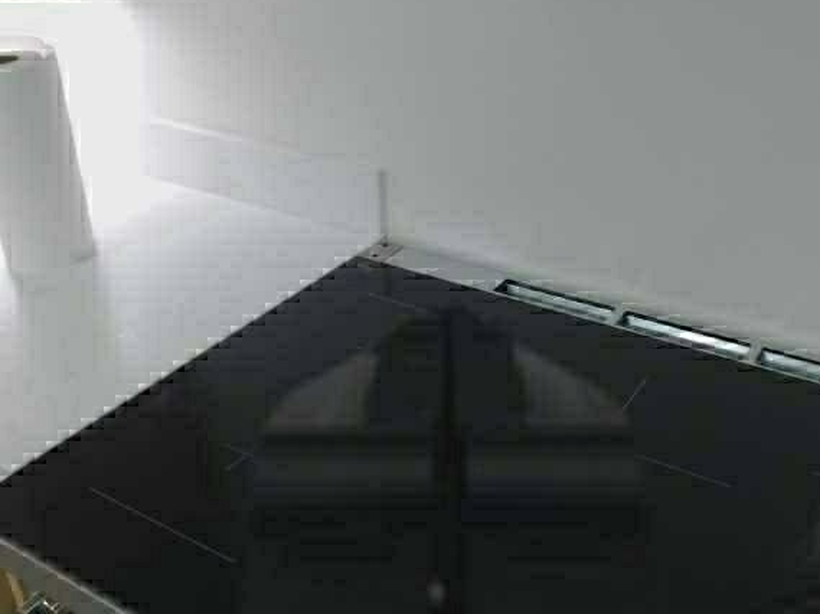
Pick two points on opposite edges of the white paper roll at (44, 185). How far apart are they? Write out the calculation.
True size: about 23.4 cm
Edge pixels: (44, 45), (44, 268)
Apparent size = 268 - 45 = 223 px
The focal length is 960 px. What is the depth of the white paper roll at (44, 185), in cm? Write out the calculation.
Distance = focal length * true size / apparent size = 960 * 23.4 / 223 = 100.7 cm
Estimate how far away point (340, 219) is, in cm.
109.8
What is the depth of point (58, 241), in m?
1.030
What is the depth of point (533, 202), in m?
0.968
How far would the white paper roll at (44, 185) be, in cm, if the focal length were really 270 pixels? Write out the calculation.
Distance = focal length * true size / apparent size = 270 * 23.4 / 223 = 28.3 cm
